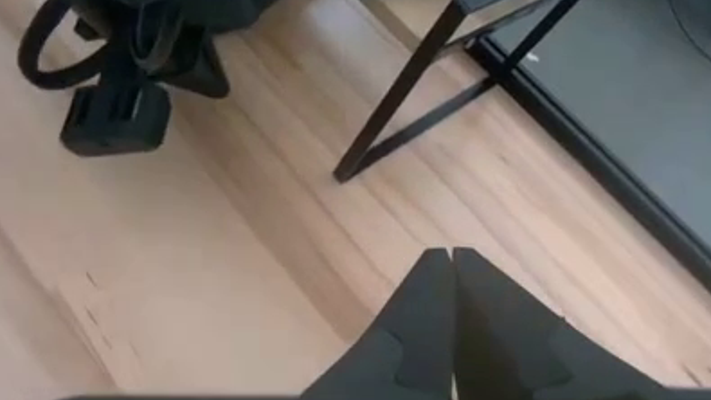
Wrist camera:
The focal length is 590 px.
If I drew a straight line from the surface at (x=483, y=238) to the surface at (x=272, y=9), how long would it be, in centimeters? Digits only.
Answer: 25.5
How far is the surface at (x=539, y=148) from where the picture was taken, in centimeters? Digits only.
Answer: 49.4
Let me know the depth of the surface at (x=272, y=9). Report lengths in centimeters. Digits only.
Answer: 48.4
